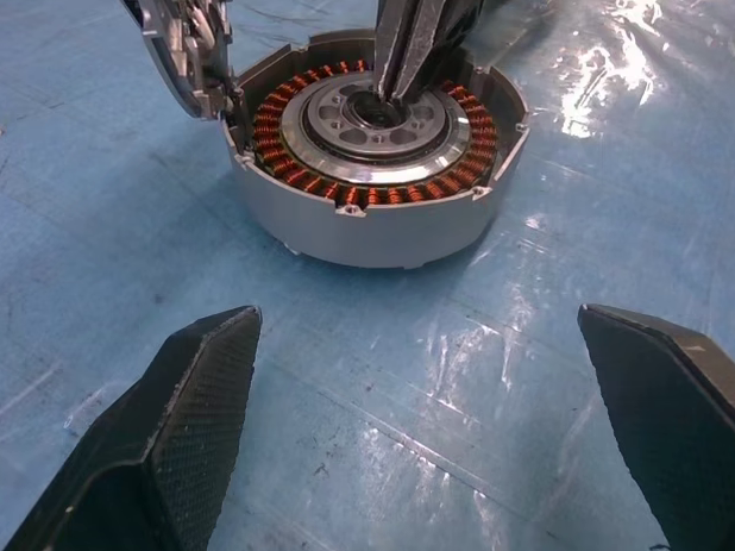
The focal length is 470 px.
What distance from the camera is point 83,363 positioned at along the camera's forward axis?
126mm

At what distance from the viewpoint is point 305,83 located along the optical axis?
0.533 ft

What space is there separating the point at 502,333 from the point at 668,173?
0.362 feet

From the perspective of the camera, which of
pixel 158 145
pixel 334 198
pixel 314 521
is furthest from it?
pixel 158 145

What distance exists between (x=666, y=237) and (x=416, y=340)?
0.332 feet

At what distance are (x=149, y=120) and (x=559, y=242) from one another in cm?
16.6

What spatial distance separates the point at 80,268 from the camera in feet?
0.474

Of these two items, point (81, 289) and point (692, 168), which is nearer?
point (81, 289)

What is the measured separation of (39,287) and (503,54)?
22.5 centimetres

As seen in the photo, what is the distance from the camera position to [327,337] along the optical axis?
0.134 m

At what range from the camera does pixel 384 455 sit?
4.55 inches

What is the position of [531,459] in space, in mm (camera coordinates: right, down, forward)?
(41, 46, 116)

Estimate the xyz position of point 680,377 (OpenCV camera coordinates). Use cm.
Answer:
(4.7, 1.5, 6.8)

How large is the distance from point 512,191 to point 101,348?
0.145 meters

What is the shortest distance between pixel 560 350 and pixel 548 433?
0.026 metres

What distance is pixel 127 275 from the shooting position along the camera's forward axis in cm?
14.4

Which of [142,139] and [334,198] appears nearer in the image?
[334,198]

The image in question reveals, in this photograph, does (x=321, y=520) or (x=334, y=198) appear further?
(x=334, y=198)

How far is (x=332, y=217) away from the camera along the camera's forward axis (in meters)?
0.121

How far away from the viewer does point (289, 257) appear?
151 millimetres

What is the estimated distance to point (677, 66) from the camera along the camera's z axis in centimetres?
23.6

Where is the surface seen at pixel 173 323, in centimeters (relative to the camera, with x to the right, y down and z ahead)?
(-5.6, 1.4, 13.5)

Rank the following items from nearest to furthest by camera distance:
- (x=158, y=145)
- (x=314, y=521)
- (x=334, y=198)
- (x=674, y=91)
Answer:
(x=314, y=521) < (x=334, y=198) < (x=158, y=145) < (x=674, y=91)
